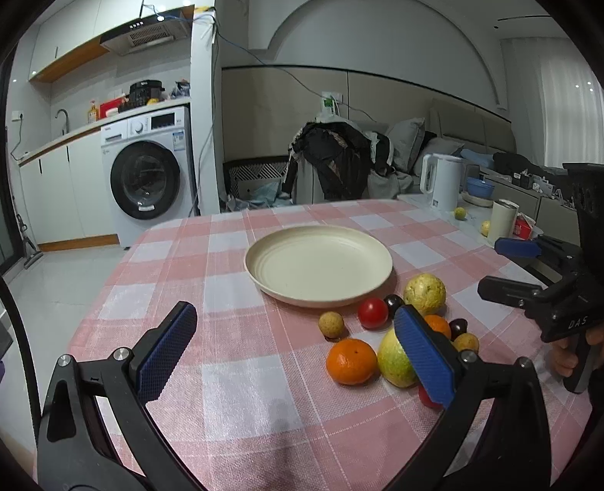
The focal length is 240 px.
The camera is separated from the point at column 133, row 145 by 4.0 feet.
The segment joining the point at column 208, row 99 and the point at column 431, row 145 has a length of 6.1 feet.
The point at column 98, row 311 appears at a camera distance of 0.9 feet.
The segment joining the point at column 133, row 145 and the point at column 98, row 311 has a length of 5.0 feet.
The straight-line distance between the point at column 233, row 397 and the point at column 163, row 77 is 7.5 feet.
